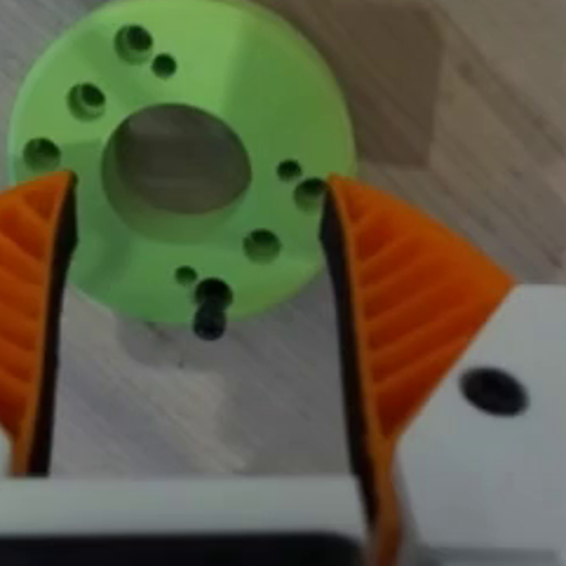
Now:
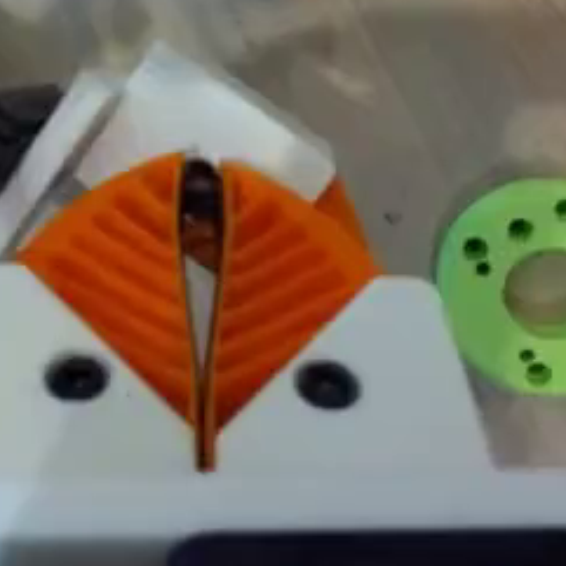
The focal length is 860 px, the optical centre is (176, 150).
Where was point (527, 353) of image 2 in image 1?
[185, 272]
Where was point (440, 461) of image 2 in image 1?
on the gripper
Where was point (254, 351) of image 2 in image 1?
on the gripper
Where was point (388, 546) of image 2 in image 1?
on the gripper
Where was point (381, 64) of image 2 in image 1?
out of view
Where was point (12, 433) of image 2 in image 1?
on the gripper
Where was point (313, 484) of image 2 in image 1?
on the gripper
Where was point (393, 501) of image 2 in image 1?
on the gripper
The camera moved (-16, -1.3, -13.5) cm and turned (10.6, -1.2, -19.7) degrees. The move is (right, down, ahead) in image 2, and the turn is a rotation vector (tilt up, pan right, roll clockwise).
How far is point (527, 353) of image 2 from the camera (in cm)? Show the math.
Same point in image 1: (185, 272)
Lens distortion: small
Corrected for the turn = (185, 272) rotated by (-10.6, 1.2, 19.7) degrees = (132, 436)
Disparity in x = 132 − 527 = -395 px
Pixels from centre = 132 − 176 = -44 px
Depth = (focal length × move right − pixels from centre × move ahead) / disparity = (860 × (-16) − (-44) × (-13.5)) / (-395) = (-13760 − 594) / (-395) = -14354 / (-395) = 36.3 cm
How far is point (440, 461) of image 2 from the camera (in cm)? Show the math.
Same point in image 1: it moves with the camera, so can't triangulate
Estimated depth ≈ 10.4 cm
